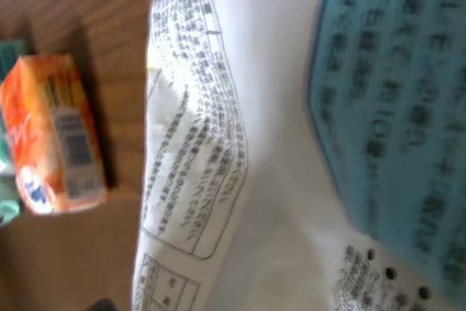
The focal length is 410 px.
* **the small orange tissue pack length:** 7.3 centimetres
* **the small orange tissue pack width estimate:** 4.0 centimetres
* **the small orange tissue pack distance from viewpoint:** 18.8 centimetres
